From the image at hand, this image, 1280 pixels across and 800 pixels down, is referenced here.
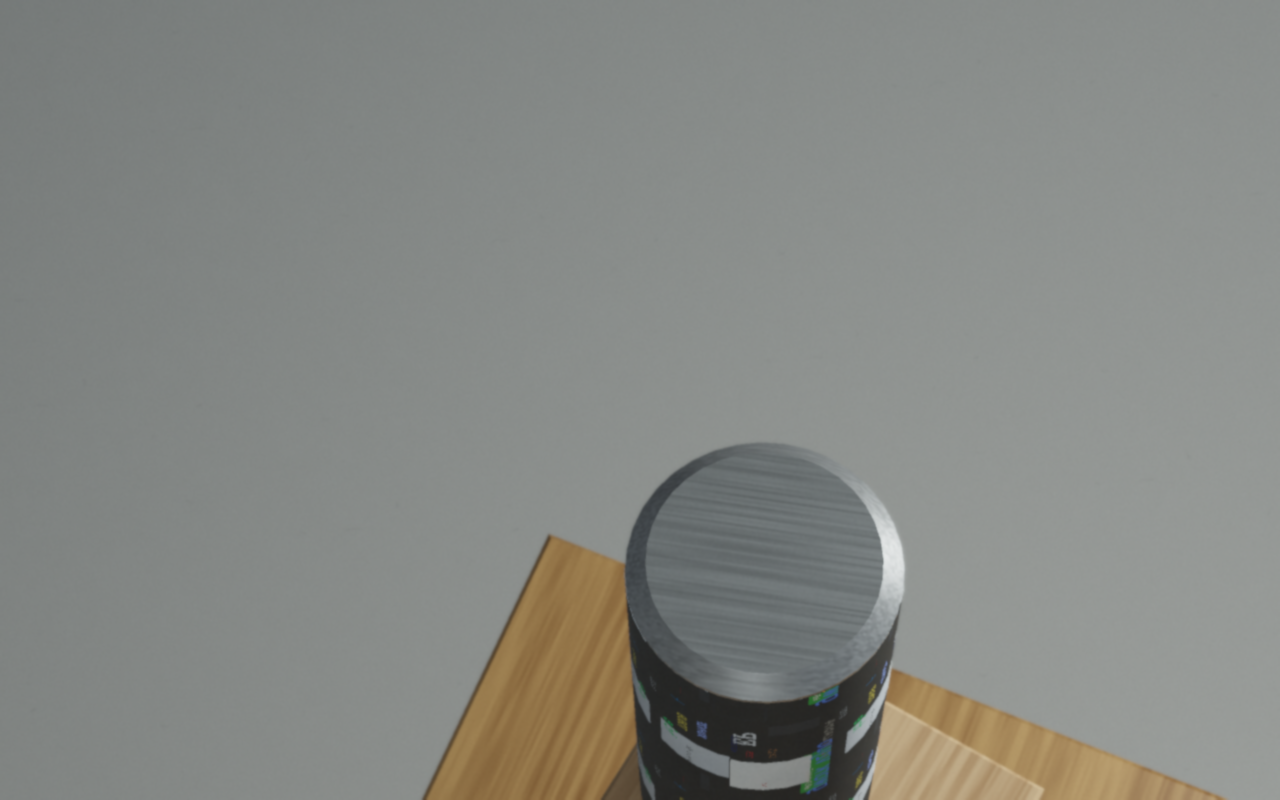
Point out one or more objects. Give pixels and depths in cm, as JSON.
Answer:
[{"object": "can", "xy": [761, 627], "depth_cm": 53.4}]

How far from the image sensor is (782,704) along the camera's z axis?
53.4cm

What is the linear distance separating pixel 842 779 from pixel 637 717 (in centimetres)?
4.5

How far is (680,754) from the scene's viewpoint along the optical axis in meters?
0.578

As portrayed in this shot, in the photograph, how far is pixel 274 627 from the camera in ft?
5.332

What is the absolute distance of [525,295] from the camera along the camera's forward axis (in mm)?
1713

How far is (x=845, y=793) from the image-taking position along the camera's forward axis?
606 mm

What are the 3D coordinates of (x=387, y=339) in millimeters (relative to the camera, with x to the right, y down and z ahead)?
(-150, -36, 1702)

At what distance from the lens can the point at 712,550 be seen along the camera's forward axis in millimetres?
541

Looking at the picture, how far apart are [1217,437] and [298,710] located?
1.809 ft

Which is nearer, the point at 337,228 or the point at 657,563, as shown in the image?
the point at 657,563

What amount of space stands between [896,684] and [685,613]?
0.432m

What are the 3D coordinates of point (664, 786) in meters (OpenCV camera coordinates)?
(0.005, 0.082, 0.608)

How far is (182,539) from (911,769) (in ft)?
3.416

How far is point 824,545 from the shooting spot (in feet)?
1.774

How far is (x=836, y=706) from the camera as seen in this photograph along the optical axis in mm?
545

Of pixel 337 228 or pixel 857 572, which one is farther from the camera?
pixel 337 228

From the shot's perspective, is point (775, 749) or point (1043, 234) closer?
point (775, 749)
